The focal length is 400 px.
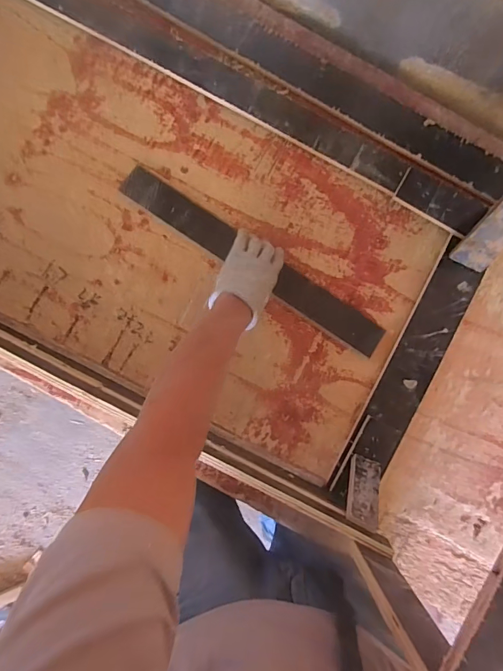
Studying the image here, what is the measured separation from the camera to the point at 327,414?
0.72 meters

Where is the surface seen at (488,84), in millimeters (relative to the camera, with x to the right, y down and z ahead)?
(397, -420, 676)

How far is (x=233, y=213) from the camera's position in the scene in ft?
2.36

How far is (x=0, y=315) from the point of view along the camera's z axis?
2.291 feet

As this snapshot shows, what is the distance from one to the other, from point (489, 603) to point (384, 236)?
563 millimetres

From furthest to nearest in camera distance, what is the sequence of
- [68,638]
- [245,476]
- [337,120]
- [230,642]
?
[337,120], [245,476], [230,642], [68,638]

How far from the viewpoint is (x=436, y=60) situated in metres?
0.67

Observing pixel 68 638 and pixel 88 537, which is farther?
pixel 88 537

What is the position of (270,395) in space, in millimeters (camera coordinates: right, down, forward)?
(34, 106, 715)

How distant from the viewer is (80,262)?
0.71 m

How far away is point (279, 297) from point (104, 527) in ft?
1.72

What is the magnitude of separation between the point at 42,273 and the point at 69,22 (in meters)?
0.44

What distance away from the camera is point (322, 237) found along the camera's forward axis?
0.73 meters

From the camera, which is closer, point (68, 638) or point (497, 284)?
point (68, 638)

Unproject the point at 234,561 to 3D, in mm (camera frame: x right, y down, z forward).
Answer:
(-25, 325, 583)

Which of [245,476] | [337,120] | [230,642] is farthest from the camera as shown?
[337,120]

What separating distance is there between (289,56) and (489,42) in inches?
12.41

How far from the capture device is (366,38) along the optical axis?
68.9cm

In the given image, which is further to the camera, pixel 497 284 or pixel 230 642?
pixel 497 284

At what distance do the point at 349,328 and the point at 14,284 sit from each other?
59.1cm

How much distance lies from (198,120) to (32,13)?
13.28 inches

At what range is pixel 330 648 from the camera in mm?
430

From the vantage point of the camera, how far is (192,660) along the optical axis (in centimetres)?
41.6
